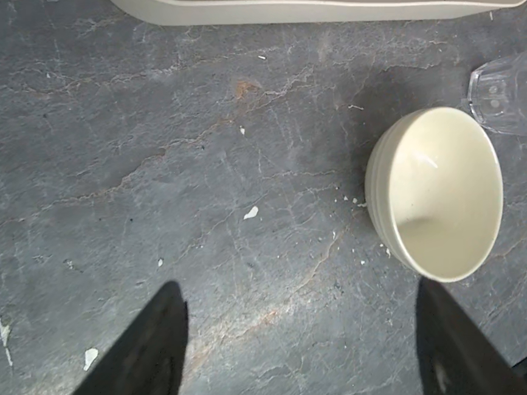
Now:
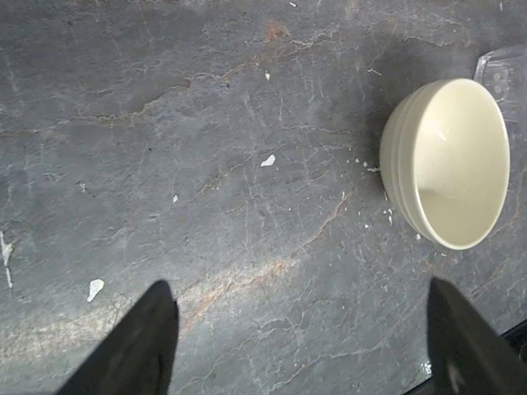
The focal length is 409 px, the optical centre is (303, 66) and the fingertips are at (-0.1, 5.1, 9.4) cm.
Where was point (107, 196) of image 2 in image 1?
[94, 270]
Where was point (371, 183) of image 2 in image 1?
[362, 219]
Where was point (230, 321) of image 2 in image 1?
[227, 374]
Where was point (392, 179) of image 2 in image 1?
[376, 216]
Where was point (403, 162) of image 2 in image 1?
[382, 199]
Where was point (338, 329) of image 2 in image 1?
[342, 369]
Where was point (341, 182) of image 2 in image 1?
[330, 222]
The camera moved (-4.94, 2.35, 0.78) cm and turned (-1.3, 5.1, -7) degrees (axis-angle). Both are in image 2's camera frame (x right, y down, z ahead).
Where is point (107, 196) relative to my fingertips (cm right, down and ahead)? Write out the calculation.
Same point in image 1: (94, 270)
Lens distortion: small
With the camera's turn undone = (94, 270) rotated by (1.3, -5.1, 7) degrees = (24, 239)
Shift in x = 24 - 107 = -83 px
Pixels from centre = 24 - 303 = -279 px
Depth = (focal length · move right - pixels from centre · move ahead) / shift = (409 · (-4.94) - (-279) · 0.78) / (-83) = (-2020.46 - (-217.62)) / (-83) = -1802.84 / (-83) = 21.7 cm
Right of the camera ≈ -10.4 cm
Down from the camera ≈ 6.5 cm
From the fingertips = (right, down, depth) - fingertips = (-10.4, 6.5, 21.7) - (-0.1, 5.1, 9.4) = (-10.3, 1.4, 12.3) cm
Is that point where the fingertips would close? no
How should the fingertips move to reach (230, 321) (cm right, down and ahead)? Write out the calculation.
Same point in image 1: (227, 374)
Lens distortion: small
With the camera's turn undone = (227, 374) rotated by (1.3, -5.1, 7) degrees = (153, 353)
Shift in x = 153 - 230 = -77 px
Pixels from centre = 153 - 303 = -150 px
Depth = (focal length · move right - pixels from centre · move ahead) / shift = (409 · (-4.94) - (-150) · 0.78) / (-77) = (-2020.46 - (-117)) / (-77) = -1903.46 / (-77) = 24.7 cm
Right of the camera ≈ -4.4 cm
Down from the camera ≈ 14.4 cm
From the fingertips = (right, down, depth) - fingertips = (-4.4, 14.4, 24.7) - (-0.1, 5.1, 9.4) = (-4.3, 9.3, 15.3) cm
Is that point where the fingertips would close? no
